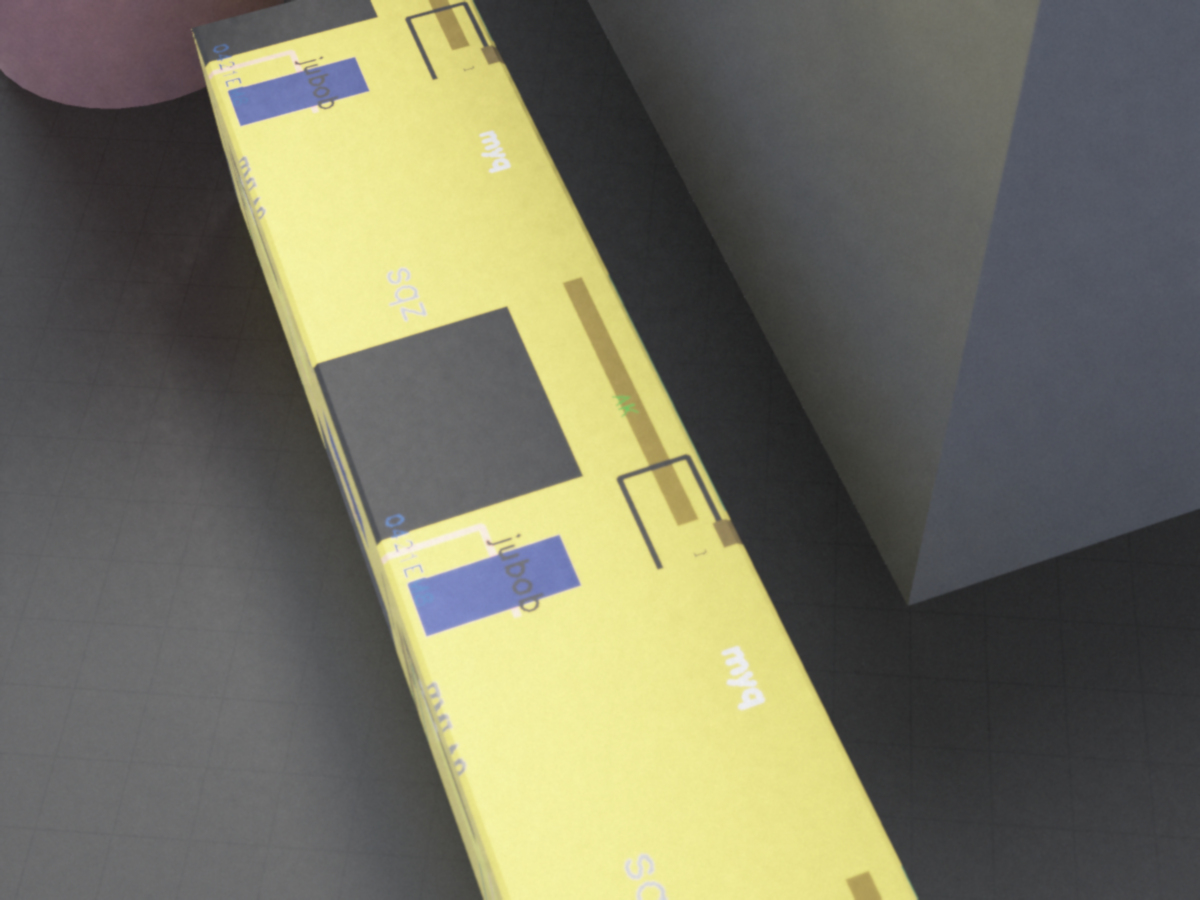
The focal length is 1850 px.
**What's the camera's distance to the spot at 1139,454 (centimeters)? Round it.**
26

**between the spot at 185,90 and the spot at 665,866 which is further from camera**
spot at 185,90

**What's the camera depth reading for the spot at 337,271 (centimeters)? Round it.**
26

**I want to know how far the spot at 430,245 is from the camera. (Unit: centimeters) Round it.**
27

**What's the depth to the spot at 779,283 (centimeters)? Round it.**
29

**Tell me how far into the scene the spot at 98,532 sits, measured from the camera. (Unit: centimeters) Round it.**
29

